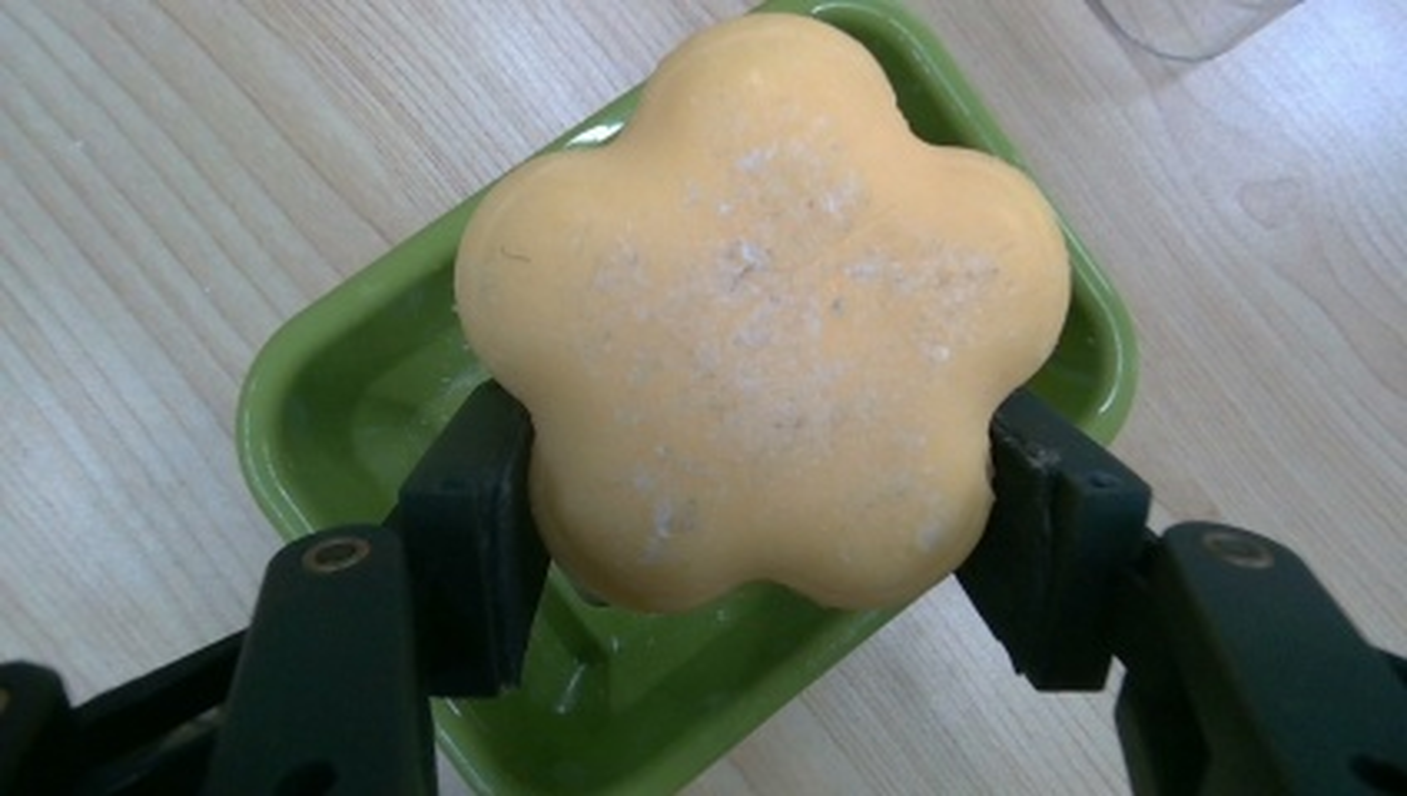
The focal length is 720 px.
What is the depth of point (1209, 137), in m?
0.16
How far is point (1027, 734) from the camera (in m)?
0.15
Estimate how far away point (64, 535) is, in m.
0.13
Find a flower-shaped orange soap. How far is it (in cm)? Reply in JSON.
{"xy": [764, 313], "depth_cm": 6.8}
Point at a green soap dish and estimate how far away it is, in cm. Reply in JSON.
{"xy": [350, 399], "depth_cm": 11.7}
